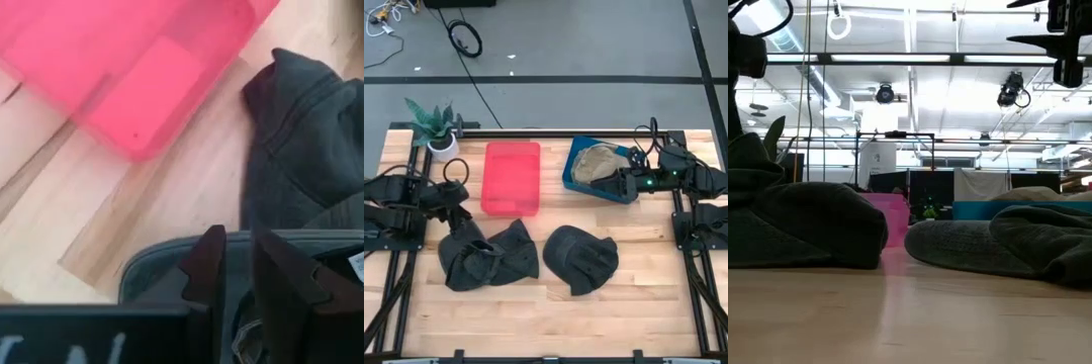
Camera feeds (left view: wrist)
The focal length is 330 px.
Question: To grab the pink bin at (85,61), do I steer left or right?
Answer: left

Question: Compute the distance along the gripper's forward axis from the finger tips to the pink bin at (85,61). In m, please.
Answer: ~0.155 m

